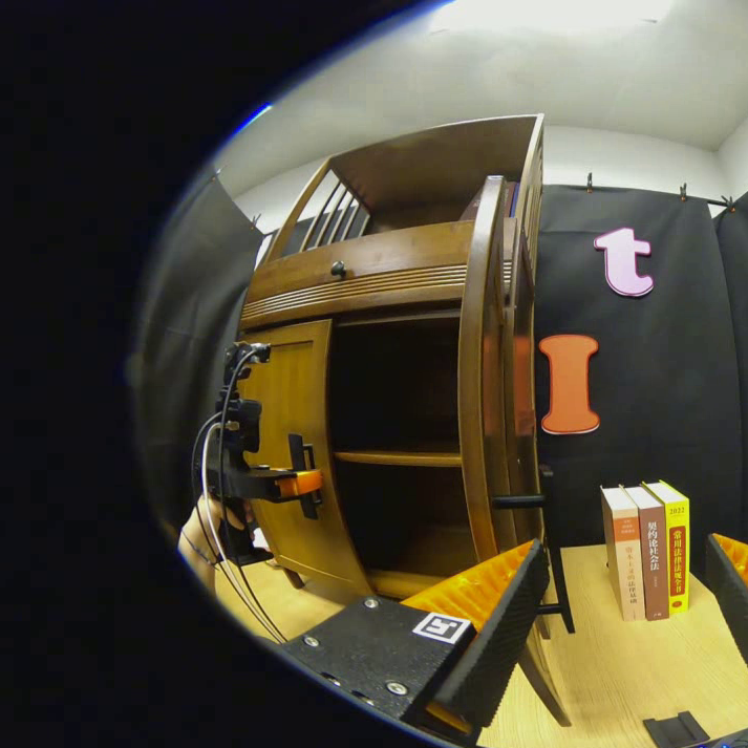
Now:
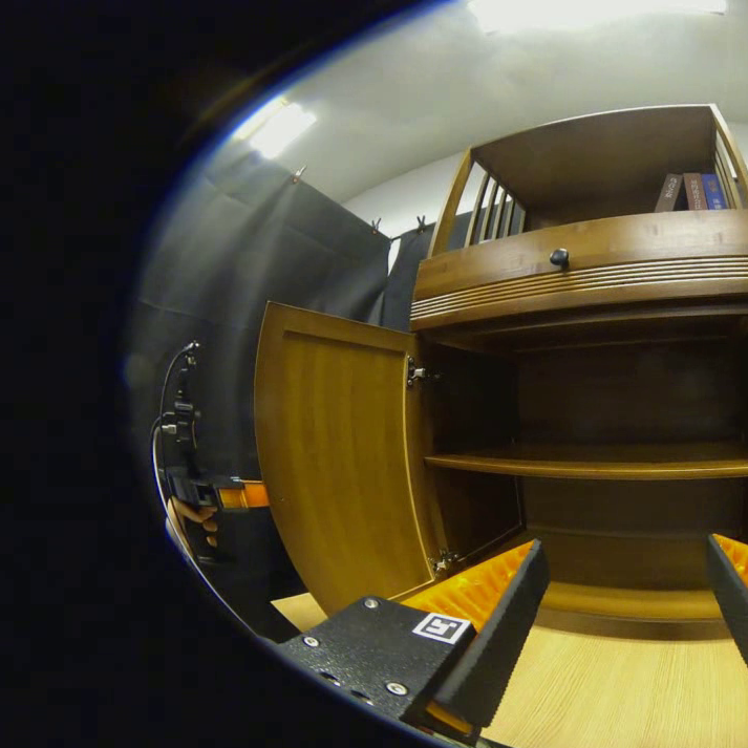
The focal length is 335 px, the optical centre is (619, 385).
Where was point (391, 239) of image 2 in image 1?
[265, 235]
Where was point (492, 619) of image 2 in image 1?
on the gripper
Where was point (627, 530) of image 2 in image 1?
[435, 526]
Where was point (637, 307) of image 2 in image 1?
[384, 313]
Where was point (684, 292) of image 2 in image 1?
[418, 298]
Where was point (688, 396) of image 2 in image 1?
hidden
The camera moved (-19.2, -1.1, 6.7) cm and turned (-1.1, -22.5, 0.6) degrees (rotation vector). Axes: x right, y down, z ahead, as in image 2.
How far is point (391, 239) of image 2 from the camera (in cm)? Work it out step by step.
Match in image 1: (265, 235)
Lens distortion: too large to triangulate
Depth by eye ≈ 117.0 cm
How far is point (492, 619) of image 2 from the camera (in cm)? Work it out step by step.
Match in image 1: it moves with the camera, so can't triangulate
Depth by eye ≈ 7.7 cm
